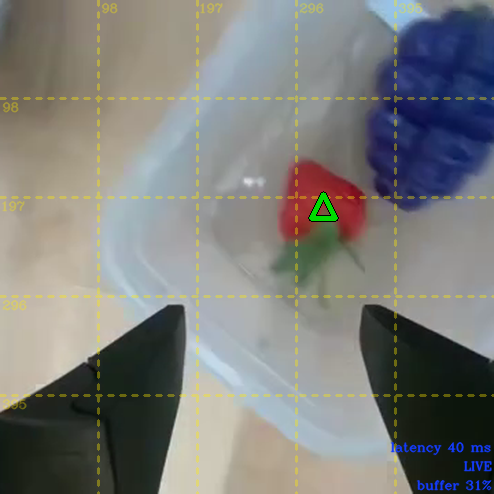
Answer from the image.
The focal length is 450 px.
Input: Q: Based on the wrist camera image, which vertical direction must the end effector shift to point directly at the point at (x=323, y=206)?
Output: up
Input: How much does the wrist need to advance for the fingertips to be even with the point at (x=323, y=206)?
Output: 5.6 cm
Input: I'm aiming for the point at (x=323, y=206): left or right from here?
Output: right
